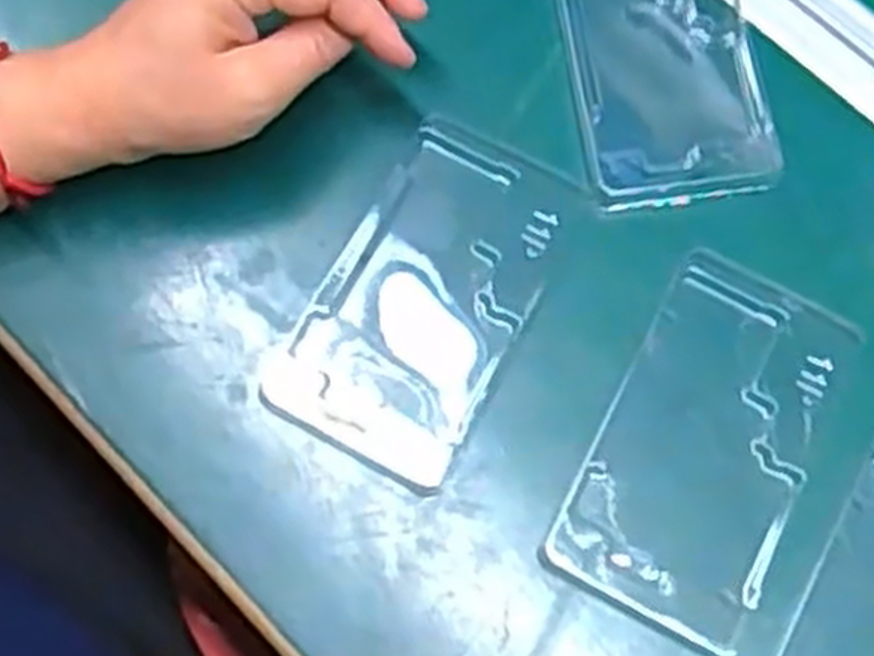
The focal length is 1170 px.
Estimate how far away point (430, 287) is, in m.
0.429
